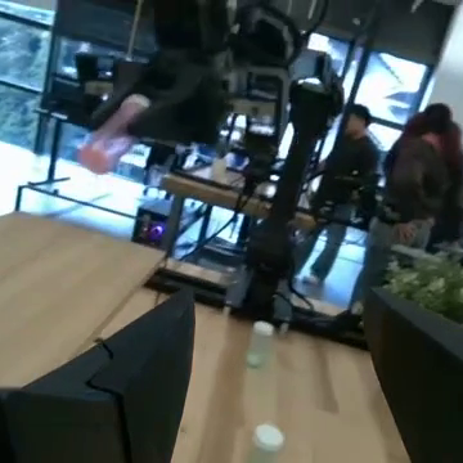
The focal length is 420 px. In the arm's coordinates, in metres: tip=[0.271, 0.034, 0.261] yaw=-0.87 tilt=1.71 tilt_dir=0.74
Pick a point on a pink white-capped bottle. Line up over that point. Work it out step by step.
Pink white-capped bottle: at (109, 142)
Going straight down, the gripper lands: below the image
Error right in the image ≈ -0.104 m
Error up in the image ≈ 0.169 m
Image right, in the arm's axes = (cos(yaw), sin(yaw)) = (cos(-0.87), sin(-0.87)) = (0.645, -0.764)
Image up, in the arm's axes = (-sin(yaw), cos(yaw)) = (0.764, 0.645)
Move = error right × image right + error up × image up = -0.104 × (0.645, -0.764) + 0.169 × (0.764, 0.645) = (0.062, 0.188) m
New position = tip + move = (0.271, 0.034) + (0.062, 0.188) = (0.333, 0.222) m
Distance to move = √(0.062² + 0.188²) = 0.198 m
Lined up to begin with (within 0.02 m)? 0.198 ≥ 0.02, so no
